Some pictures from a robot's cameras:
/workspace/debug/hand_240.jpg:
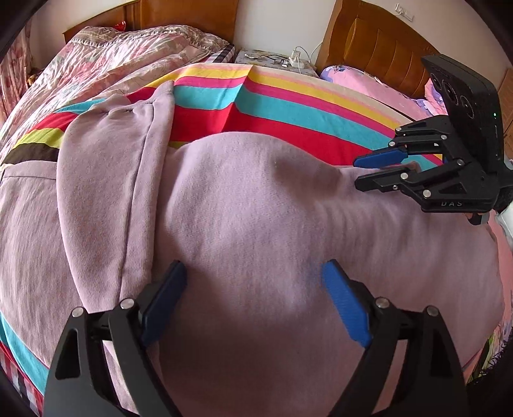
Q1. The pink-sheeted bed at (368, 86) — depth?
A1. About 0.763 meters.

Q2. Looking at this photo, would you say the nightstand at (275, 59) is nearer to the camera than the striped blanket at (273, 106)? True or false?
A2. False.

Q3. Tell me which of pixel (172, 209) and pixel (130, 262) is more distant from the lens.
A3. The more distant is pixel (172, 209).

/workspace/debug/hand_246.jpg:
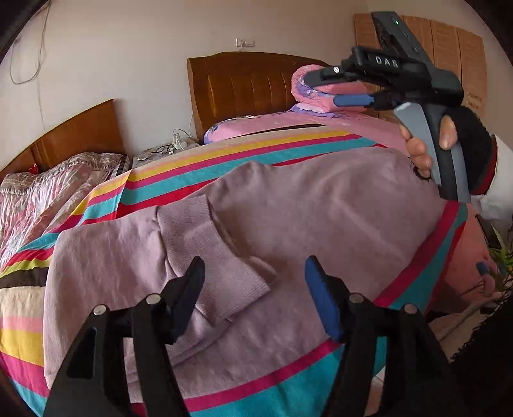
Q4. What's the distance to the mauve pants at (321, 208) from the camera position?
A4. It's 0.240 meters away.

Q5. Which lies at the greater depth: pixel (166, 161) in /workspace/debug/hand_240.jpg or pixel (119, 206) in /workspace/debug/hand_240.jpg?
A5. pixel (166, 161) in /workspace/debug/hand_240.jpg

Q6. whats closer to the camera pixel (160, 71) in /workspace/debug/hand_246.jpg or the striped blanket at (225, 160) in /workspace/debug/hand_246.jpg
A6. The striped blanket at (225, 160) in /workspace/debug/hand_246.jpg is closer to the camera.

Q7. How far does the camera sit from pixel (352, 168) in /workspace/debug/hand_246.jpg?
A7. About 0.320 meters from the camera.

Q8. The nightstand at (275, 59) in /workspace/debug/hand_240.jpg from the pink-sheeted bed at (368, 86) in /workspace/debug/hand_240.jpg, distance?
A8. About 0.560 meters.

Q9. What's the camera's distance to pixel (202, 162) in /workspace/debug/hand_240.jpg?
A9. Depth: 0.133 meters.

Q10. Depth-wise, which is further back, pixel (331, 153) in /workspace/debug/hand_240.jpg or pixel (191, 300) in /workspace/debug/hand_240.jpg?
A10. I'd go with pixel (331, 153) in /workspace/debug/hand_240.jpg.

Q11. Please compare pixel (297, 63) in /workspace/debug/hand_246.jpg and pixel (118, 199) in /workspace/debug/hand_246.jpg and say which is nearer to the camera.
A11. Pixel (118, 199) in /workspace/debug/hand_246.jpg is nearer the lens.

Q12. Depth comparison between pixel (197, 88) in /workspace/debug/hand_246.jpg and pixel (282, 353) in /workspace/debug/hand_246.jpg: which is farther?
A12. Pixel (197, 88) in /workspace/debug/hand_246.jpg is the more distant one.

